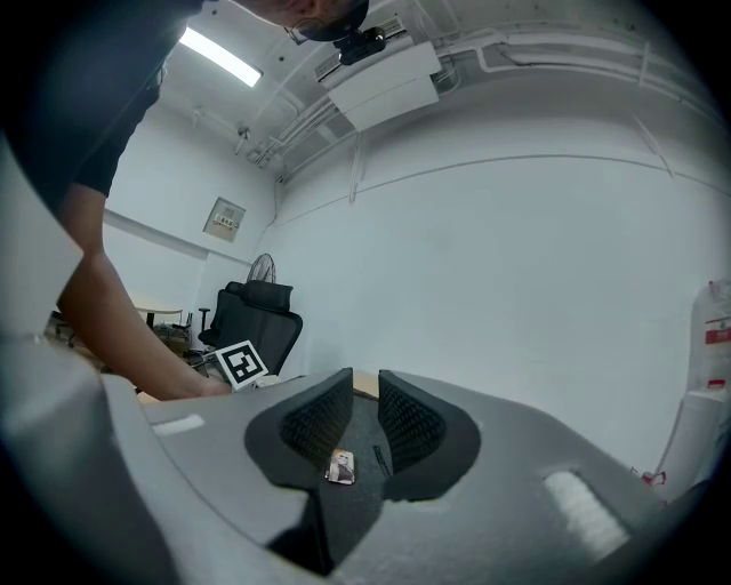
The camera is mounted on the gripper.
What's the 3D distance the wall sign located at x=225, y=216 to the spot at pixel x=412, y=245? 2.44 m
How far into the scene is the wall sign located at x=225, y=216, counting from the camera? 1.86 m
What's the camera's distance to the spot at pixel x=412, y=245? 0.96 m
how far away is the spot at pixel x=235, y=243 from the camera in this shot 2.02 m
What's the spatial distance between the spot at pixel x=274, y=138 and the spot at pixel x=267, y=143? 0.18 m
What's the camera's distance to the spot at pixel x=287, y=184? 2.40 m
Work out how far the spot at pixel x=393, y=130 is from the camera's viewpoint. 1.33 m
